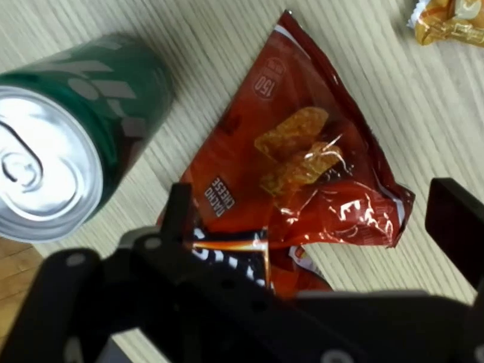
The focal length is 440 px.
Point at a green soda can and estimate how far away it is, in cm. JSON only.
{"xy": [42, 137], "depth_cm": 13.3}
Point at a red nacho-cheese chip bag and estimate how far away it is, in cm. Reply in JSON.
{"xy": [289, 176], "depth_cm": 17.9}
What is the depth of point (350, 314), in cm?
8.8
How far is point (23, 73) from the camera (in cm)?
13.6
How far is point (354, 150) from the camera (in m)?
0.181
